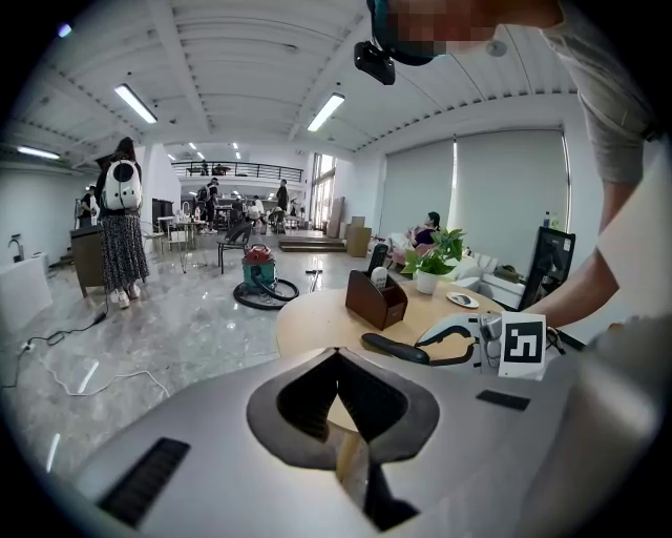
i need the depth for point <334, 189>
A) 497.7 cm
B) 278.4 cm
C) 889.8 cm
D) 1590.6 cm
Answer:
A)
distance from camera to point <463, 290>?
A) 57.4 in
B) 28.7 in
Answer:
B)
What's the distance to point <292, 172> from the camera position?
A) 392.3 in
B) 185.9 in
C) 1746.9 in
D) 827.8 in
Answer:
B)
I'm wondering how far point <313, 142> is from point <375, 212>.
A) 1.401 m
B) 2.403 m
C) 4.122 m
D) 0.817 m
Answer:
B)
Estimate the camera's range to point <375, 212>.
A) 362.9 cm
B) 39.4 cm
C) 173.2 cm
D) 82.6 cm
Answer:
A)
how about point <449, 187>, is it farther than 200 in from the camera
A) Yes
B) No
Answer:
B)
